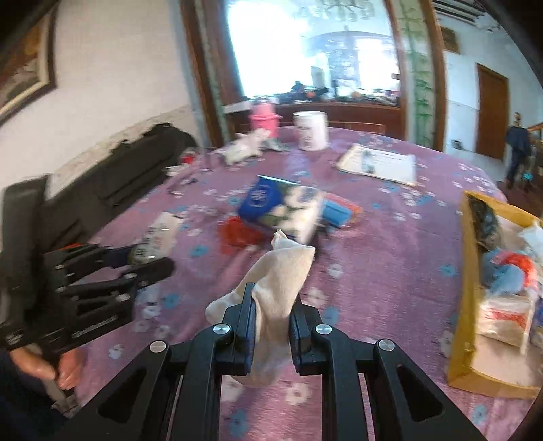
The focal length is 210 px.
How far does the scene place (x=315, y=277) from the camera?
215mm

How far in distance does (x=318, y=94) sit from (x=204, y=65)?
101.5cm

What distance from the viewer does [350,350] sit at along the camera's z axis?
0.064 meters

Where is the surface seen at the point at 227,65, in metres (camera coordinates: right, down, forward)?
(-0.314, -1.304, 1.201)

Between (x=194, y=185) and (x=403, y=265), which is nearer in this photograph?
(x=403, y=265)

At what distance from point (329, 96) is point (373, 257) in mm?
1248

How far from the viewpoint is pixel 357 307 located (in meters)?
0.177

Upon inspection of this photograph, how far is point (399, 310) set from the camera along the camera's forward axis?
6.37 inches

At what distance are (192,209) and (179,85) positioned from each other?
172.9 centimetres

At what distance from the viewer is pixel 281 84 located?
1241 mm

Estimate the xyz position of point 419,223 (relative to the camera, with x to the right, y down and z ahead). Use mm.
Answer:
(224, -16, 249)

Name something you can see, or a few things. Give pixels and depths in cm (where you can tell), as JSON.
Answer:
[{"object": "white cloth", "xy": [282, 282], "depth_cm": 9.9}, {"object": "yellow cardboard box", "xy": [470, 292]}]

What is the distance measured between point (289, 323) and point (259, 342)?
1.9cm

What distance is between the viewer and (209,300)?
0.212 metres

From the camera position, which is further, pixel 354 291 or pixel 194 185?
pixel 194 185

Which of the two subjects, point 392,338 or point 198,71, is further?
point 198,71

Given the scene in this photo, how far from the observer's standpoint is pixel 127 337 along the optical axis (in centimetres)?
17.7

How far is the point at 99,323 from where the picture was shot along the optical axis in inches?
3.44
